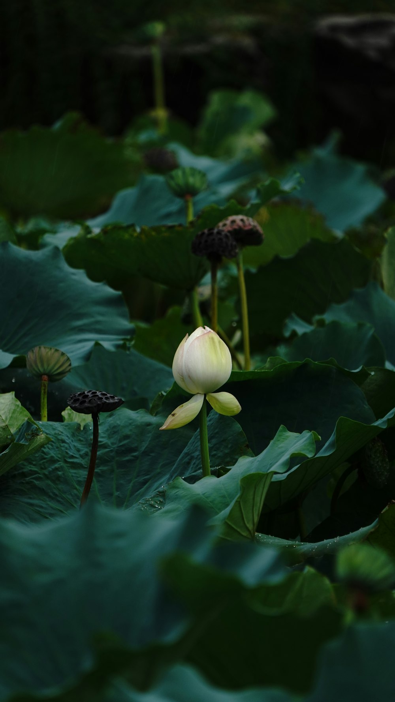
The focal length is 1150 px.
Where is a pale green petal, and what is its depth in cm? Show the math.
Position in the image: (184, 413)
Endpoints: (159, 428), (204, 396)
Span in the image = sqrt((204 - 159)**2 + (428 - 396)**2) = 55 px
Physical span ~ 8.4 cm
Distance = focal length * physical span / span in the image = 1150 * 8.4 / 55 = 175.6 cm
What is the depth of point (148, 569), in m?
1.313
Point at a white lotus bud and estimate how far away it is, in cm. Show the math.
Position in the image: (202, 362)
Endpoints: (193, 394), (210, 329)
Span in the image = sqrt((210 - 193)**2 + (394 - 329)**2) = 67 px
Physical span ~ 10.1 cm
Distance = focal length * physical span / span in the image = 1150 * 10.1 / 67 = 173.4 cm
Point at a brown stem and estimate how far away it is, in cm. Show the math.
Position in the image: (91, 460)
Endpoints: (80, 508), (98, 412)
Span in the image = sqrt((98 - 80)**2 + (508 - 412)**2) = 98 px
Physical span ~ 15.1 cm
Distance = focal length * physical span / span in the image = 1150 * 15.1 / 98 = 177.2 cm
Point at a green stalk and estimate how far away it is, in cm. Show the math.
Position in the image: (243, 311)
Endpoints: (240, 249), (247, 370)
Span in the image = sqrt((247 - 240)**2 + (370 - 249)**2) = 121 px
Physical span ~ 24.8 cm
Distance = focal length * physical span / span in the image = 1150 * 24.8 / 121 = 235.7 cm
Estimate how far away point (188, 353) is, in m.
1.732
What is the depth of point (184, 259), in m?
2.397
